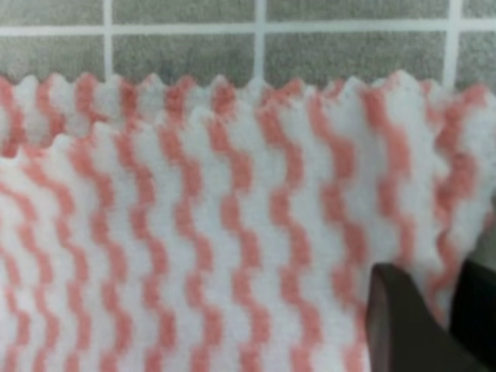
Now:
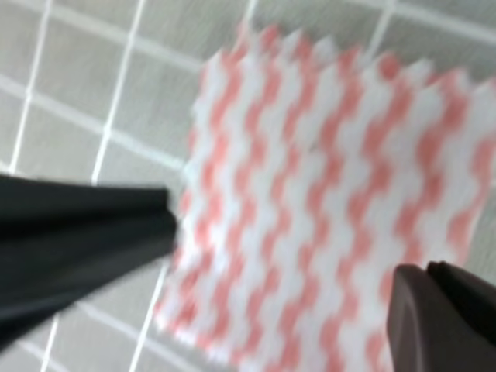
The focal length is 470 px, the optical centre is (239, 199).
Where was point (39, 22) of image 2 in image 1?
out of view
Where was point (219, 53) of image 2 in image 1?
out of view
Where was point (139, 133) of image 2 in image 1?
out of view
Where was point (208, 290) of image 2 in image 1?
out of view
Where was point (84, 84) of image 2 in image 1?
out of view
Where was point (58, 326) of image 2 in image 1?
out of view
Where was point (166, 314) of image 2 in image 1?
out of view
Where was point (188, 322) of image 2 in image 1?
out of view
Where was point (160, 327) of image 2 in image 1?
out of view
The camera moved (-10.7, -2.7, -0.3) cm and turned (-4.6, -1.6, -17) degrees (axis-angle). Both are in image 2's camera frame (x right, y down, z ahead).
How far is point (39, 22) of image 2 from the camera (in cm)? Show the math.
Same point in image 1: out of view, so can't triangulate
Estimated depth ≈ 21.6 cm
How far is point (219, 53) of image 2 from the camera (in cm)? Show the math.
Same point in image 1: out of view, so can't triangulate
Estimated depth ≈ 18.2 cm
